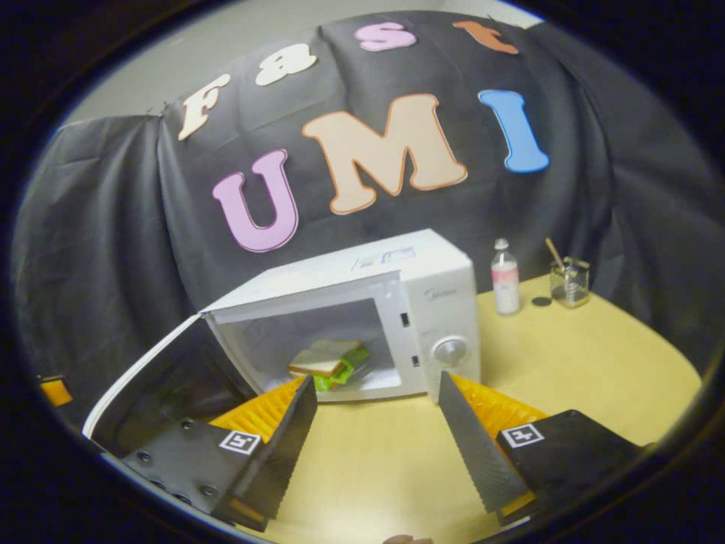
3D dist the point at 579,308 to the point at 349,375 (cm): 54.5
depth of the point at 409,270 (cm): 25.8
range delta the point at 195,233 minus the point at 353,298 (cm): 32.4
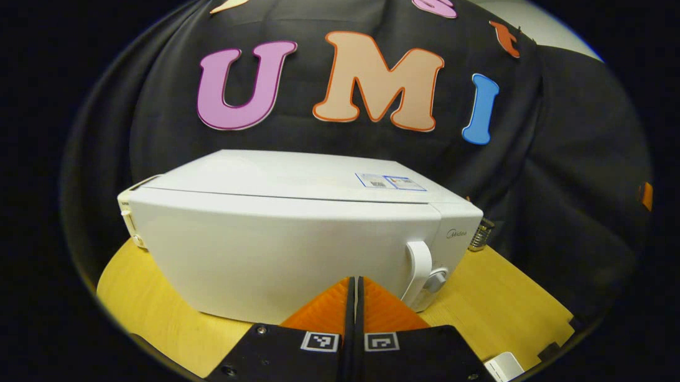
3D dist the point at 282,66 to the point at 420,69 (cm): 38.2
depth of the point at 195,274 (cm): 15.8
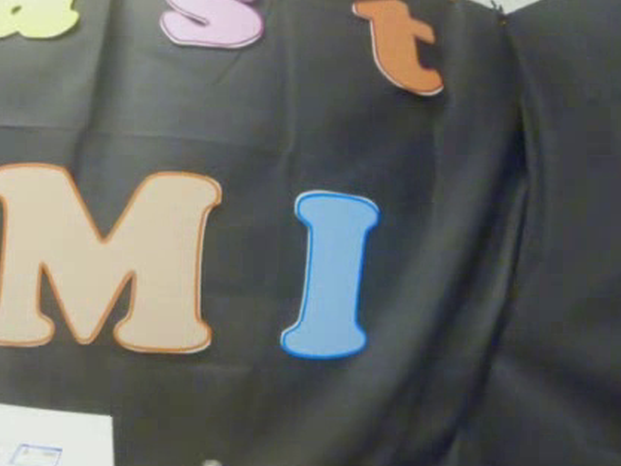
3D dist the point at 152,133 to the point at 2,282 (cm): 36.8
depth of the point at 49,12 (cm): 70.3
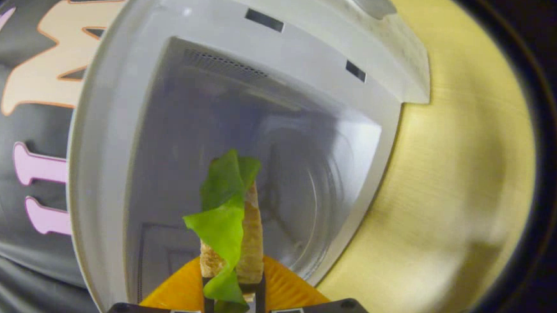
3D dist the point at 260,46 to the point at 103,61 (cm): 8.2
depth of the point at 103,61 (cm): 5.7
